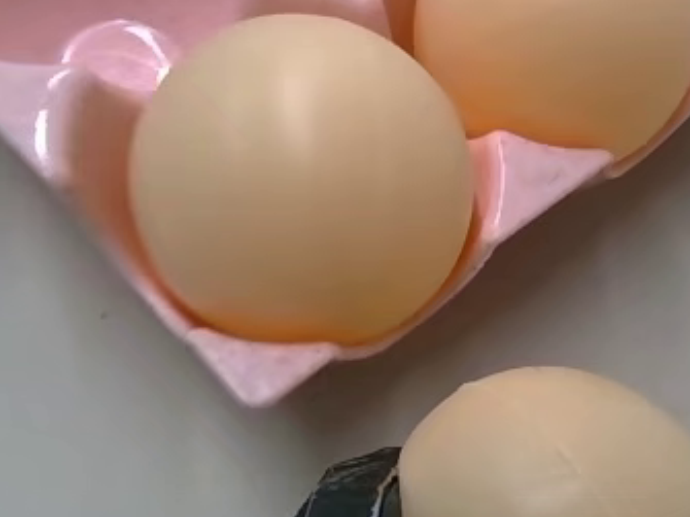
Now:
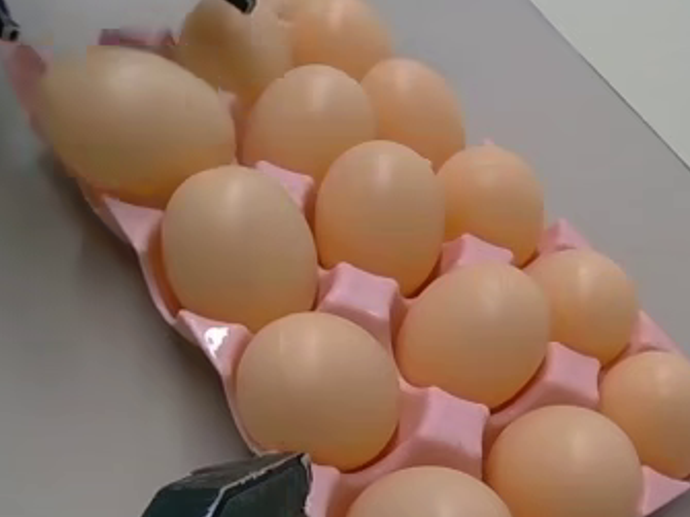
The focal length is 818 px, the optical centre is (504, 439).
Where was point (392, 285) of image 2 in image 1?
out of view
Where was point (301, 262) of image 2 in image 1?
out of view
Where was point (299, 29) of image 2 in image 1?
out of view
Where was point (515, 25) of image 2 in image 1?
out of view
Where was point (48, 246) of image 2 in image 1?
out of view
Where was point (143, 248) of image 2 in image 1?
out of view
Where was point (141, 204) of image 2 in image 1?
out of view
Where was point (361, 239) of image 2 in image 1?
out of view
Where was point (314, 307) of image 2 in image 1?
out of view
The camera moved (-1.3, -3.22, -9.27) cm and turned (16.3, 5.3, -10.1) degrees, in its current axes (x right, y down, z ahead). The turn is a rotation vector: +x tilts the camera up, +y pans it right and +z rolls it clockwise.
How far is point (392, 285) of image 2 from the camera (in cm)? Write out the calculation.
Match in image 1: out of view, so can't triangulate
Depth ~ 23.6 cm
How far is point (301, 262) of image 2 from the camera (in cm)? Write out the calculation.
Match in image 1: out of view, so can't triangulate
Depth ~ 22.5 cm
